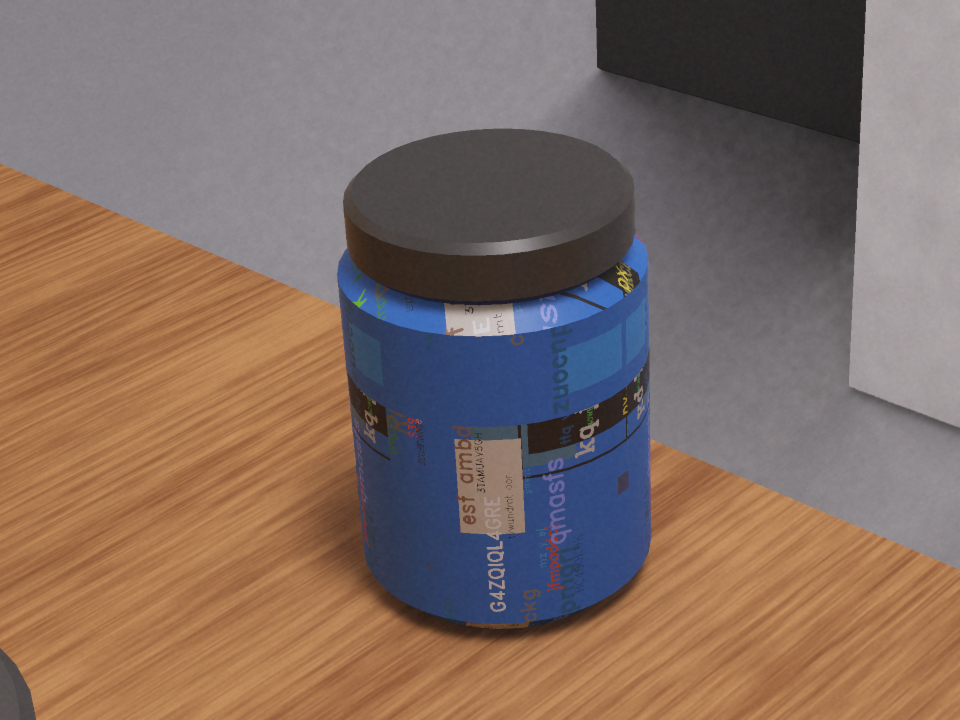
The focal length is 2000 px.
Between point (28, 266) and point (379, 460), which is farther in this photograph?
point (28, 266)

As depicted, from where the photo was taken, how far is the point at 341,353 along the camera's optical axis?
0.599m

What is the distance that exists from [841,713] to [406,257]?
5.51 inches

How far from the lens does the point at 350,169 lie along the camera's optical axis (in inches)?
99.61

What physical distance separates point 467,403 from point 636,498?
2.26 inches

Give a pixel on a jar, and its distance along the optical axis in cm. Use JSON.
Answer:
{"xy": [498, 374], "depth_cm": 43.6}

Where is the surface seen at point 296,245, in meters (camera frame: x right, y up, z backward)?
(-0.216, 0.135, -2.346)

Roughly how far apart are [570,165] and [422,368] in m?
0.060

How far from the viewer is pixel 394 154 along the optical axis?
0.469 meters

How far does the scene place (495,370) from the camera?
0.435 m

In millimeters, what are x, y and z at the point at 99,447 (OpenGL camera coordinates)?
(-107, -25, -559)

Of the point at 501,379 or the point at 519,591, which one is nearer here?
the point at 501,379

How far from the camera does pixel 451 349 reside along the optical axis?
434 millimetres

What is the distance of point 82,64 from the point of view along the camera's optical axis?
2909 mm

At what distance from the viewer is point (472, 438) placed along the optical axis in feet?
1.458

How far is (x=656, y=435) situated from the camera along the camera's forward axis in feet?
6.354

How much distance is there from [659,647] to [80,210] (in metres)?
0.318

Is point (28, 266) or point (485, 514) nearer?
point (485, 514)
